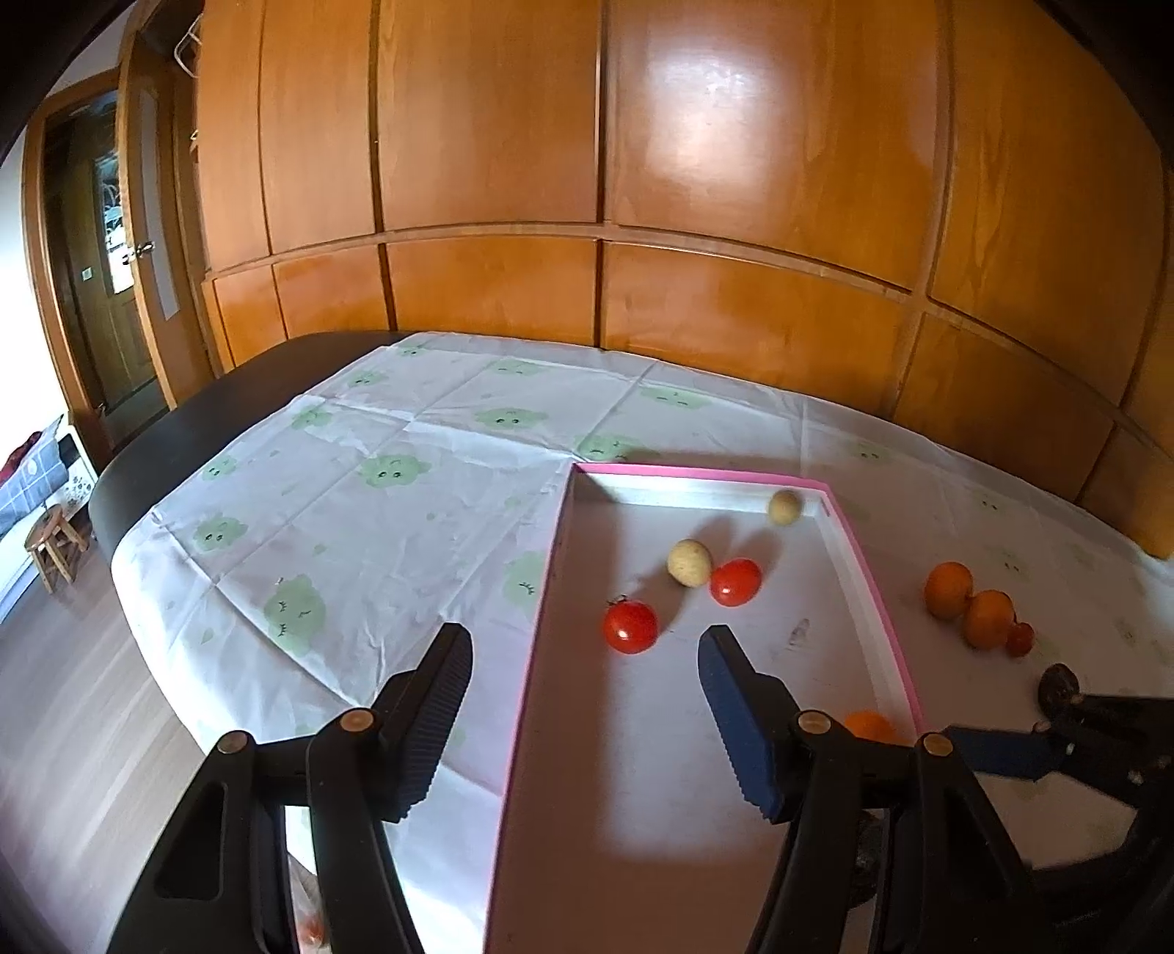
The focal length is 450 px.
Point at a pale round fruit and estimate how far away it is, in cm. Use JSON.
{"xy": [690, 564], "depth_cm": 24.5}
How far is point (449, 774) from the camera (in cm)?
17.3
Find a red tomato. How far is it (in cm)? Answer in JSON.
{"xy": [735, 581], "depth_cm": 23.4}
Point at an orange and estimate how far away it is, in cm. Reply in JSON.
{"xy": [947, 584], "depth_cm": 22.4}
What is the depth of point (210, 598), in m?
0.237
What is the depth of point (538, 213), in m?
0.482
